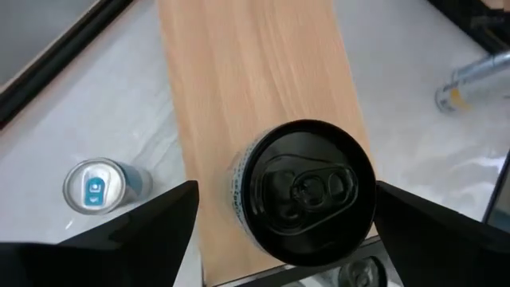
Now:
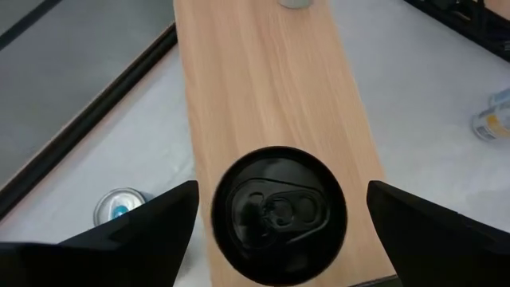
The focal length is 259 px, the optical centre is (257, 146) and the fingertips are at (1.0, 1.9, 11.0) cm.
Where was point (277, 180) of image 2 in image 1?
[306, 157]
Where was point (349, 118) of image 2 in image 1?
[338, 89]
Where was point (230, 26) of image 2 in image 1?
out of view
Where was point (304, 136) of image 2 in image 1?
[295, 107]
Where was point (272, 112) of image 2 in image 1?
[262, 80]
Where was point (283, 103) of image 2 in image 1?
[273, 70]
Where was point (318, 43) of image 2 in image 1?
[309, 6]
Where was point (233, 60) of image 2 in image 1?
[219, 17]
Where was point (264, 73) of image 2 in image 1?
[253, 36]
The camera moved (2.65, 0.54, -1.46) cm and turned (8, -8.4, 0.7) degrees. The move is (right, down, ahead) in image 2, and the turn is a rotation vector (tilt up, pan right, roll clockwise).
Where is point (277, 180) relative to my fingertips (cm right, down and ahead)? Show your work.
Same point in image 1: (306, 157)
Lens distortion: small
Corrected for the turn = (306, 157) rotated by (-8, 8.4, -0.7) degrees = (348, 194)
Shift in x = 348 - 277 = 71 px
Pixels from centre = 348 - 257 = 91 px
Depth = (focal length · move right - pixels from centre · move ahead) / shift = (259 · 2.65 - 91 · (-1.46)) / 71 = (686.35 - (-132.86)) / 71 = 819.21 / 71 = 11.5 cm
Right of the camera = (x - centre x) · depth / focal length = (277 - 257) · 11.5 / 259 = 0.9 cm
Down from the camera = (y - centre y) · depth / focal length = (180 - 146) · 11.5 / 259 = 1.5 cm
From the fingertips = (right, down, depth) - fingertips = (0.9, 1.5, 11.5) - (1.0, 1.9, 11.0) = (-0.1, -0.4, 0.5) cm
Between the fingers? maybe
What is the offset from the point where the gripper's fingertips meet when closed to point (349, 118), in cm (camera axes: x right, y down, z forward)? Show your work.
Same point in image 1: (338, 89)
Lens distortion: small
Corrected for the turn = (338, 89) rotated by (-8, 8.4, -0.7) degrees = (379, 123)
Shift in x = 379 - 349 = 30 px
Pixels from centre = 379 - 257 = 122 px
Depth = (focal length · move right - pixels from centre · move ahead) / shift = (259 · 2.65 - 122 · (-1.46)) / 30 = (686.35 - (-178.12)) / 30 = 864.47 / 30 = 28.8 cm
Right of the camera = (x - centre x) · depth / focal length = (349 - 257) · 28.8 / 259 = 10.2 cm
Down from the camera = (y - centre y) · depth / focal length = (118 - 146) · 28.8 / 259 = -3.1 cm
From the fingertips = (right, down, depth) - fingertips = (10.2, -3.1, 28.8) - (1.0, 1.9, 11.0) = (9.2, -5.0, 17.8) cm
Between the fingers? no
